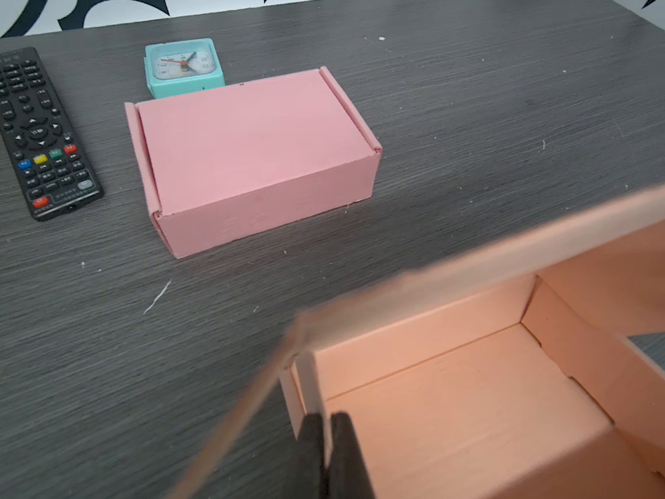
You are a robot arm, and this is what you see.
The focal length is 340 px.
Q: Robot gripper fingers open to 27 centimeters: is the pink box at [256, 154] too wide to fit between them? Answer yes or no.
A: no
Q: the spot where the cardboard at [538, 446] is: what camera-relative move (left/right, up/down, forward/back) gets the little clock at [182, 65] there?
A: 23.9 centimeters right, then 24.7 centimeters down, then 11.3 centimeters back
Q: With the cardboard at [538, 446] as the goal, is the required motion of the pink box at [256, 154] to the left or to the right in the image?
A: right
Q: To be placed on the pink box at [256, 154], does the cardboard at [538, 446] have to go down or up in the frame?
A: up
